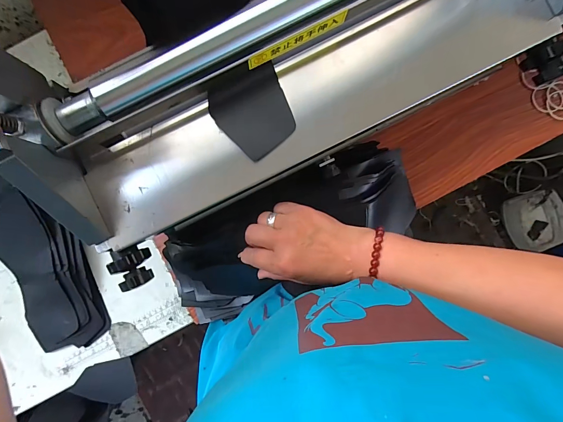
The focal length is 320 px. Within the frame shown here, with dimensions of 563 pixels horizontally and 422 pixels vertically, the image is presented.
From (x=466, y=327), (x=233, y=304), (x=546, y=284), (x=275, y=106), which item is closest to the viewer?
(x=466, y=327)

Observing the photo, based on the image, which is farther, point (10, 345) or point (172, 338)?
point (172, 338)

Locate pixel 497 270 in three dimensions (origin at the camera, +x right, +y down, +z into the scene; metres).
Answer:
(0.177, 0.049, 0.272)

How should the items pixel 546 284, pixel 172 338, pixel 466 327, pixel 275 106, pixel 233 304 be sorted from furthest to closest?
pixel 172 338
pixel 233 304
pixel 275 106
pixel 546 284
pixel 466 327

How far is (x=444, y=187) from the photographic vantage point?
52.4 cm

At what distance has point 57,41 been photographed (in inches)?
19.85

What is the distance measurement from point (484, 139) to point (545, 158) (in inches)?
29.38

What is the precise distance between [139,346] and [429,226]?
106.2 centimetres

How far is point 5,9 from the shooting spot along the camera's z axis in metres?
0.526

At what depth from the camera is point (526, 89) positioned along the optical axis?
0.522 m

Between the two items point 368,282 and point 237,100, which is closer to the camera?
point 368,282

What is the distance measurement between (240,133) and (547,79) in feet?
1.109

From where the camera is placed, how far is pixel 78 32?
0.508 m

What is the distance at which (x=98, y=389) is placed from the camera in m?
0.492

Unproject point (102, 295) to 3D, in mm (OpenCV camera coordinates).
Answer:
(-289, 136, 498)

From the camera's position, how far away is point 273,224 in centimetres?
34.2

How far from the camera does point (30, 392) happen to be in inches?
19.41

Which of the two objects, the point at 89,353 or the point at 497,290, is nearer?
the point at 497,290

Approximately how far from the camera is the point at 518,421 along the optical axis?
133mm

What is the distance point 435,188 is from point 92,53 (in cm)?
60.3

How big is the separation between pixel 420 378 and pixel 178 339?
1.194 m

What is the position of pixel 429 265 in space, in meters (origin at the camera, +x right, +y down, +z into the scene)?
(0.134, 0.050, 0.297)

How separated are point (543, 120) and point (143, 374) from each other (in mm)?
1374
